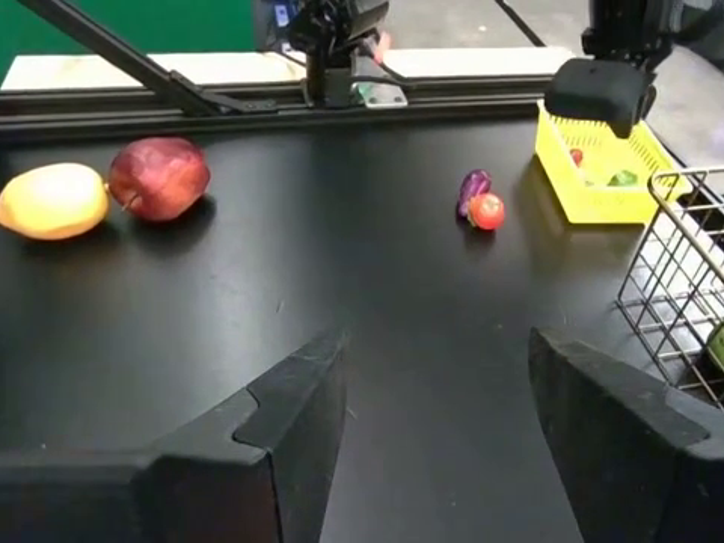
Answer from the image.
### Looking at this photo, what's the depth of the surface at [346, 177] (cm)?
49.7 centimeters

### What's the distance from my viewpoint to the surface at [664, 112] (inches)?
90.0 inches

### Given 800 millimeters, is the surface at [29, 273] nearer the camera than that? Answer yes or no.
yes

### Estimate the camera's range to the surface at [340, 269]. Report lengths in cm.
41.6 centimeters

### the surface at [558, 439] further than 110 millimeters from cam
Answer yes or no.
no

